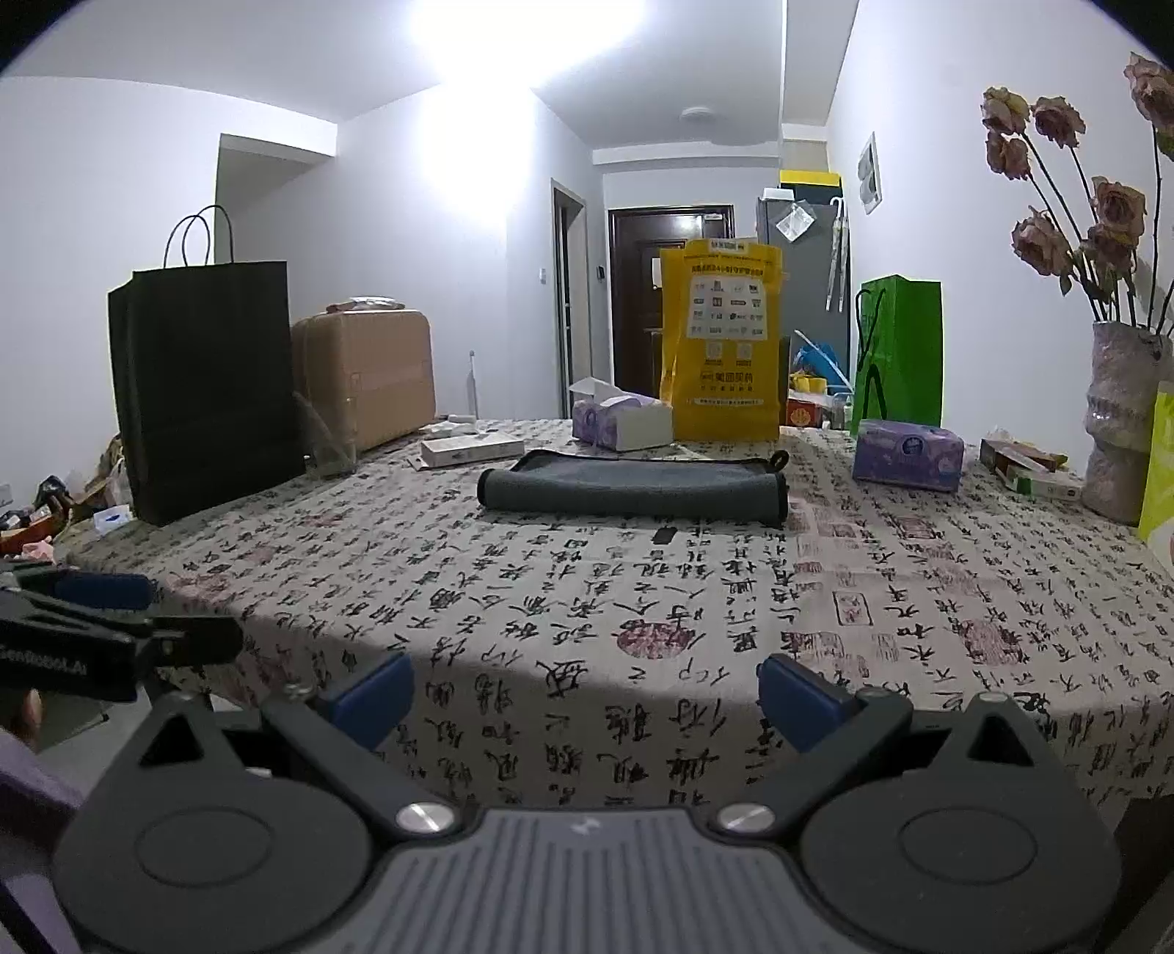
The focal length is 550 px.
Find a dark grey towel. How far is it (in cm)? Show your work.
Pixel: (548, 481)
Opposite edges: (478, 486), (786, 488)
Size in the image = √((786 − 478)² + (488 − 486)²) = 308 px
True size ≈ 29.0 cm
Distance from the camera = focal length × true size ÷ size in the image = 550 × 29.0 ÷ 308 = 51.8 cm
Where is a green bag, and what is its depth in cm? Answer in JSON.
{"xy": [899, 312], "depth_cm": 64.0}
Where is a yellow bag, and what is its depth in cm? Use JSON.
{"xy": [719, 379], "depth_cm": 76.9}
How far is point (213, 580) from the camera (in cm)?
38.7
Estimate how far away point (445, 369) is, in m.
3.187
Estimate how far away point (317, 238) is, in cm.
310.0
